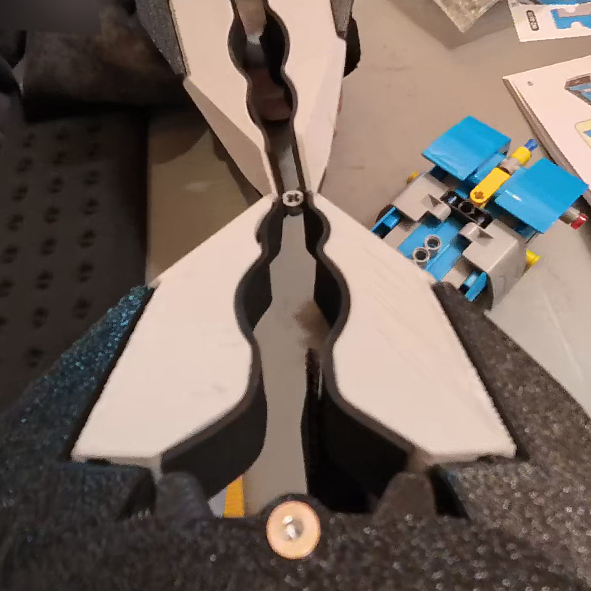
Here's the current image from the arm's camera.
Depth comparison between the spot at 584,119 and the spot at 586,559: which is farther?
the spot at 584,119
What's the camera depth reading for the spot at 125,439?
approximately 0.069 meters
Along the viewing direction, how far away is the spot at 173,82?
approximately 0.280 meters
What is the direct line distance between the spot at 586,559 and the spot at 125,439?
approximately 0.061 meters
the camera and the spot at 558,133 less than 0.4 meters apart?
yes
